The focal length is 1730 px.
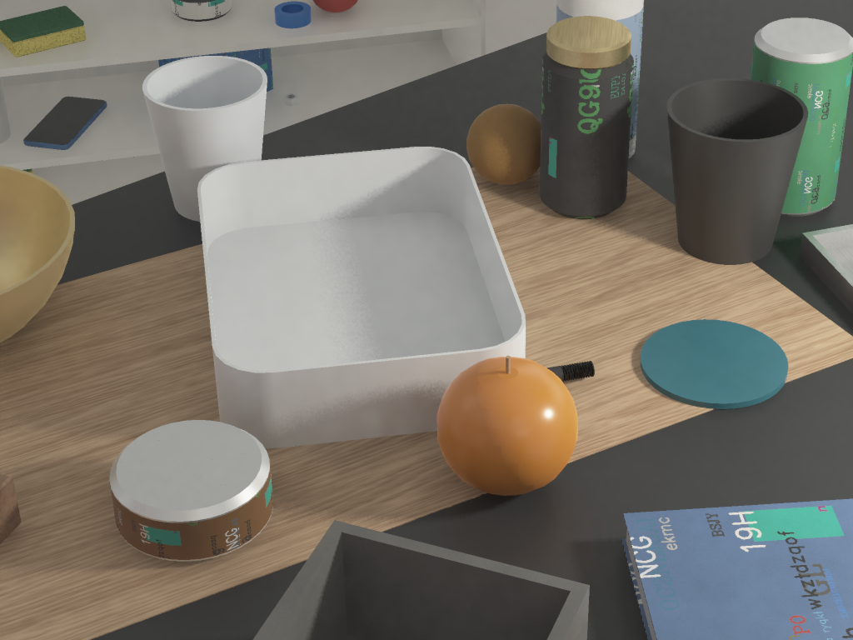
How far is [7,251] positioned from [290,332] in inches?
7.99

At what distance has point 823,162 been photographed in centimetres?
116.9

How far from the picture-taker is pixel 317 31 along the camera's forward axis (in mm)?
2438

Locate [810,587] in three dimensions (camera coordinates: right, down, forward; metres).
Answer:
(0.190, 0.132, 0.858)

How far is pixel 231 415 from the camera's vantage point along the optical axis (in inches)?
38.74

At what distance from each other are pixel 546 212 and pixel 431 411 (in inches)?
10.24

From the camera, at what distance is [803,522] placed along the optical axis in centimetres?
89.8

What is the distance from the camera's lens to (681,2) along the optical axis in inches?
59.05

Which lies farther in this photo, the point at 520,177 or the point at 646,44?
the point at 646,44

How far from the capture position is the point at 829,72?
1131 mm

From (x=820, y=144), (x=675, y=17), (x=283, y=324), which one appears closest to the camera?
(x=283, y=324)

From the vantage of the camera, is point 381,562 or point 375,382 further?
point 375,382

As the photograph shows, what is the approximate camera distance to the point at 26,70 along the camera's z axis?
2361 mm

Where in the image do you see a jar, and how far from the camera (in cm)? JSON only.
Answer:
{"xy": [586, 117], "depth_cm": 114.4}

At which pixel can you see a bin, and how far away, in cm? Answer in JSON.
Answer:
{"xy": [350, 292], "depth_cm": 111.6}

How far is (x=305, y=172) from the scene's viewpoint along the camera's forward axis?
1.169 meters

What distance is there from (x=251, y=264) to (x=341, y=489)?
0.792 feet

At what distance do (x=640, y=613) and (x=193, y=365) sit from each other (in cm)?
33.3

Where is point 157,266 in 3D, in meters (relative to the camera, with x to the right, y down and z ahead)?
(-0.179, -0.036, 1.152)
